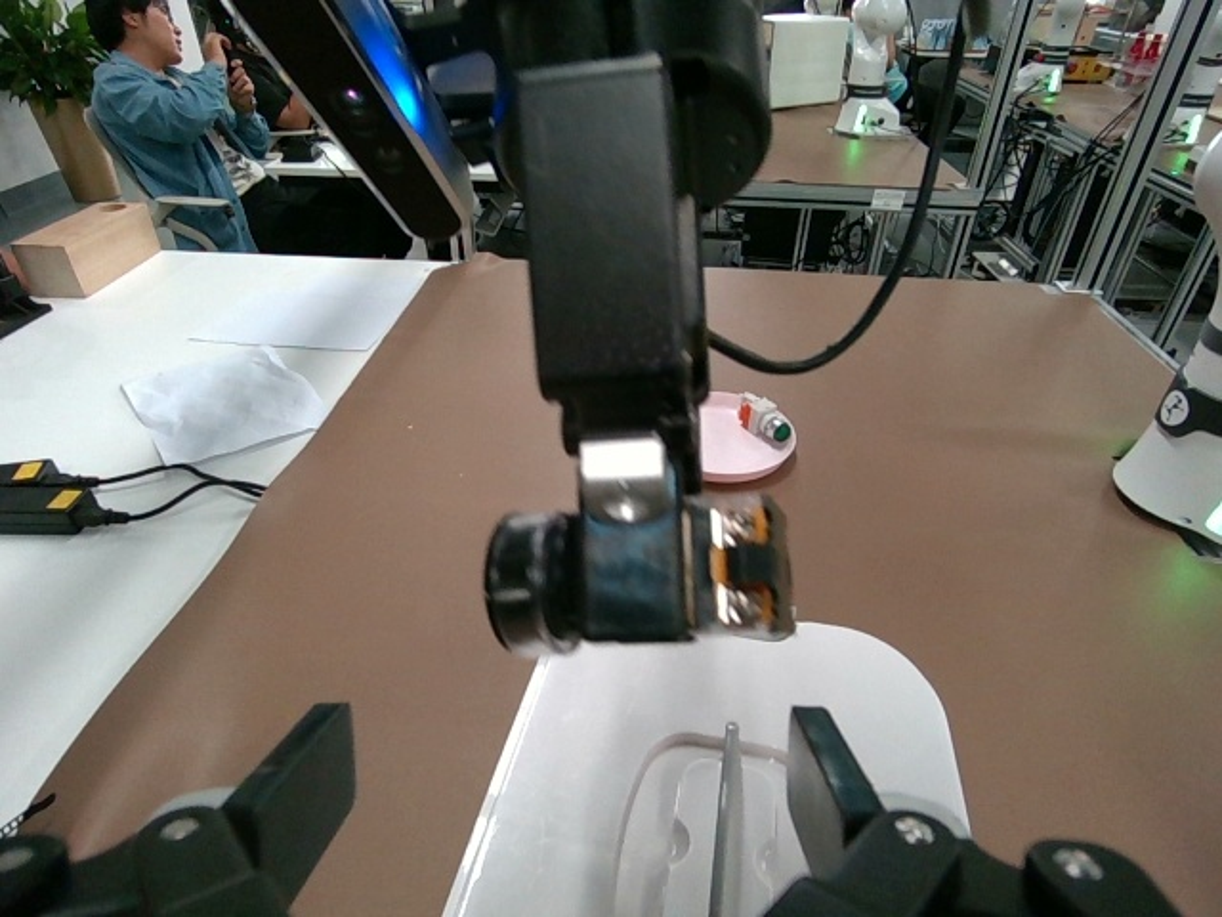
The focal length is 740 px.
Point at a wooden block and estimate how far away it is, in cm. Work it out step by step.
Pixel: (73, 256)
Opposite edges: (27, 279), (152, 222)
Span in the image = √((152 − 27)² + (279 − 222)²) = 137 px
True span ≈ 24.2 cm
Distance from the camera = focal length × true span / span in the image = 740 × 24.2 / 137 = 130.7 cm
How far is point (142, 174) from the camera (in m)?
2.044
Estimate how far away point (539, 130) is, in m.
0.193
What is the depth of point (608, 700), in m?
0.417
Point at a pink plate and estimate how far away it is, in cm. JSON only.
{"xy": [736, 457], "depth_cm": 86.9}
